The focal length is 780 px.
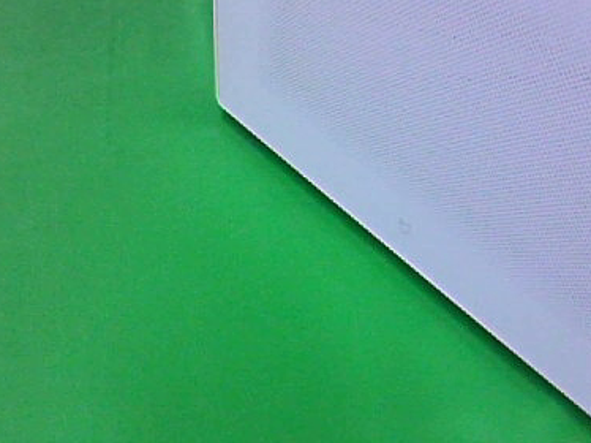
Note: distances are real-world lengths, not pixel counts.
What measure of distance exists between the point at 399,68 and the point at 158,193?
19.8 centimetres

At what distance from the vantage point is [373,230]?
1.584 ft

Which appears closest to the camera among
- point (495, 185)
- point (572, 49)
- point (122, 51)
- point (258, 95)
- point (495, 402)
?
point (572, 49)

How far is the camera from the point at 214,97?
58.5 centimetres

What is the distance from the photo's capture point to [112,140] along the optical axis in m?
0.549

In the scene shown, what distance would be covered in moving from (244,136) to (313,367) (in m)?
0.195

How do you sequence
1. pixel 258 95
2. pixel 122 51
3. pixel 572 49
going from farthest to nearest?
pixel 122 51
pixel 258 95
pixel 572 49

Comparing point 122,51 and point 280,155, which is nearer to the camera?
point 280,155

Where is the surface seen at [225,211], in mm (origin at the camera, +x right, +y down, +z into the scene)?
(-46, -7, 508)

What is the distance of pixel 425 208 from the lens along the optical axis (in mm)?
430

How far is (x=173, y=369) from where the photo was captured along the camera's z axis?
426 millimetres

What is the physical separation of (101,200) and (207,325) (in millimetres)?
123

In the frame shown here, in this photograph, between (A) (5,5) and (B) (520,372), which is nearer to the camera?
(B) (520,372)

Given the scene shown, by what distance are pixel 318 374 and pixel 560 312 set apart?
0.131 meters

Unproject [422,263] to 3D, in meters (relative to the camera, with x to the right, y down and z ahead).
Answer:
(0.075, 0.025, 0.459)

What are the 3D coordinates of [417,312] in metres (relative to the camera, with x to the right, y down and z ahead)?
(0.072, 0.053, 0.459)

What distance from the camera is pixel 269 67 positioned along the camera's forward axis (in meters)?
0.487

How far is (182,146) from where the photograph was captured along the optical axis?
548mm

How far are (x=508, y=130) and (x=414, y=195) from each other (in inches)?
3.44

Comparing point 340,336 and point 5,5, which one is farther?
point 5,5

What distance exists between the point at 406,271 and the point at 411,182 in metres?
0.073

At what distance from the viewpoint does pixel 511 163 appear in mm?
363

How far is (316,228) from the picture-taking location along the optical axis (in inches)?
19.71
